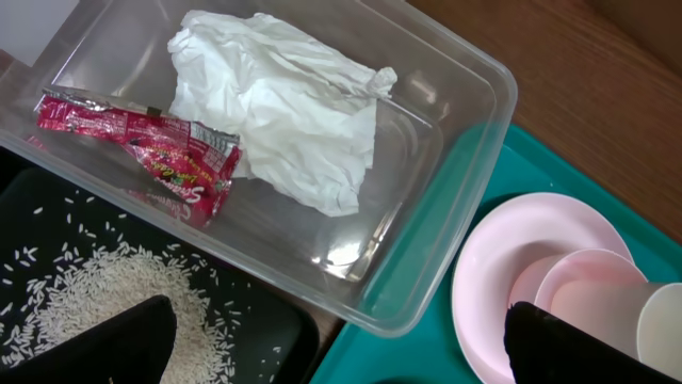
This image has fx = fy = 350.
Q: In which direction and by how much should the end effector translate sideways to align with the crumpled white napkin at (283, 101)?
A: 4.5 centimeters to the left
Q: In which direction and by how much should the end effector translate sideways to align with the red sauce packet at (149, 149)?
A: 14.3 centimeters to the left
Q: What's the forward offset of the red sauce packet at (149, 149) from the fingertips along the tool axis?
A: 17.4 centimeters
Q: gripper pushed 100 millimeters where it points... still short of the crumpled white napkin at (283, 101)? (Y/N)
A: Y
